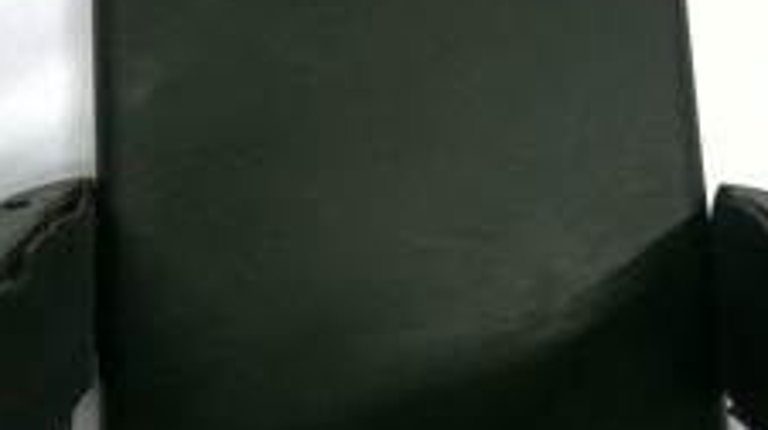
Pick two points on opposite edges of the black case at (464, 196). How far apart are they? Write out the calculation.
Physical span ≈ 8.0 cm
Endpoints: (101, 203), (702, 192)
Span in the image = √((702 - 101)² + (203 - 192)²) = 601 px
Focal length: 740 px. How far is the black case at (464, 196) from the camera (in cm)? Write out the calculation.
Distance = focal length × physical span / span in the image = 740 × 8.0 / 601 = 9.9 cm
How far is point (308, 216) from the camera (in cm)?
9.8
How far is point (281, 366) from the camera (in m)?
0.096
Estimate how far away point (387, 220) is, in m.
0.098
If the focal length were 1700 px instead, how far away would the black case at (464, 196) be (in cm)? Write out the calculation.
Distance = focal length × physical span / span in the image = 1700 × 8.0 / 601 = 22.6 cm
